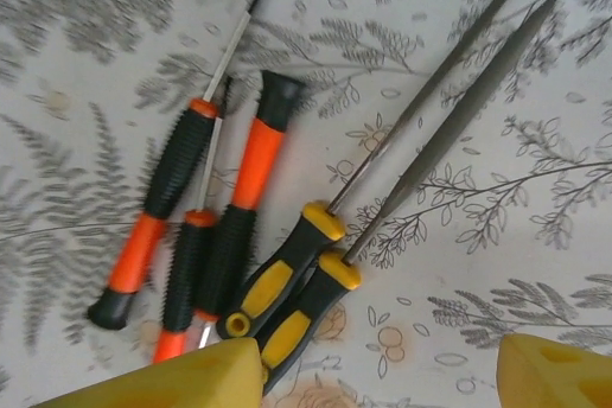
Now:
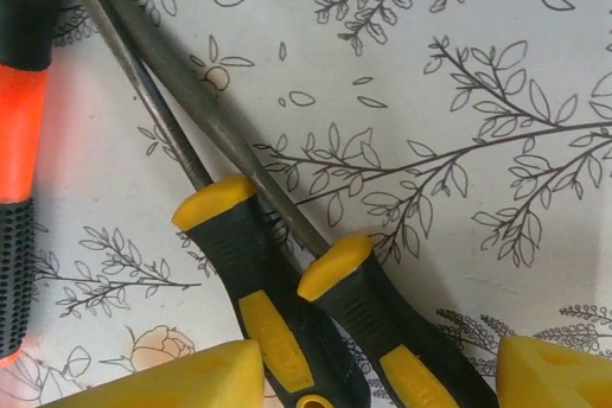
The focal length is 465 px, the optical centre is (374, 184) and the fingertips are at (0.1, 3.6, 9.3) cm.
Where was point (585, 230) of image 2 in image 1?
[597, 226]
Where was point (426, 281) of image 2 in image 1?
[502, 260]
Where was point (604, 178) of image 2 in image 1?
[606, 194]
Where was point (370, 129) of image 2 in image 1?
[470, 167]
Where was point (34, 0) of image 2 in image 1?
[289, 93]
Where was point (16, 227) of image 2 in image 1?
[247, 226]
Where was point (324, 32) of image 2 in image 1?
[445, 112]
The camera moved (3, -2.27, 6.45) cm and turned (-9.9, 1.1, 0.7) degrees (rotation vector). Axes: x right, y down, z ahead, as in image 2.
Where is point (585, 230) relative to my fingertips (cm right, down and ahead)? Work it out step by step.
Same point in image 1: (597, 226)
Lens distortion: small
With the camera's turn undone = (597, 226) rotated by (9.9, -1.1, -0.7) degrees = (586, 143)
Disparity in y = 143 - 230 = -87 px
Pixels from centre = 143 - 184 = -41 px
Depth = (focal length · move down - pixels from centre · move ahead) / disparity = (465 · (-2.27) - (-41) · 6.45) / (-87) = (-1055.55 - (-264.45)) / (-87) = -791.1 / (-87) = 9.1 cm
Right of the camera = (x - centre x) · depth / focal length = (585 - 374) · 9.1 / 465 = 4.1 cm
Down from the camera = (y - centre y) · depth / focal length = (230 - 184) · 9.1 / 465 = 0.9 cm
Offset = (right, down, depth) - fingertips = (4.1, 0.9, 9.1) - (0.1, 3.6, 9.3) = (4.0, -2.7, -0.2) cm
If I closed now, would that point be between the fingertips? no
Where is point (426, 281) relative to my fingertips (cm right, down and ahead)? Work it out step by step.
Same point in image 1: (502, 260)
Lens distortion: small
With the camera's turn undone = (502, 260) rotated by (9.9, -1.1, -0.7) degrees = (491, 177)
Disparity in y = 177 - 281 = -104 px
Pixels from centre = 177 - 184 = -7 px
Depth = (focal length · move down - pixels from centre · move ahead) / disparity = (465 · (-2.27) - (-7) · 6.45) / (-104) = (-1055.55 - (-45.15)) / (-104) = -1010.4 / (-104) = 9.7 cm
Right of the camera = (x - centre x) · depth / focal length = (426 - 374) · 9.7 / 465 = 1.1 cm
Down from the camera = (y - centre y) · depth / focal length = (281 - 184) · 9.7 / 465 = 2.0 cm
Offset = (right, down, depth) - fingertips = (1.1, 2.0, 9.7) - (0.1, 3.6, 9.3) = (1.0, -1.6, 0.4) cm
If I closed now, would that point be between the fingertips? maybe
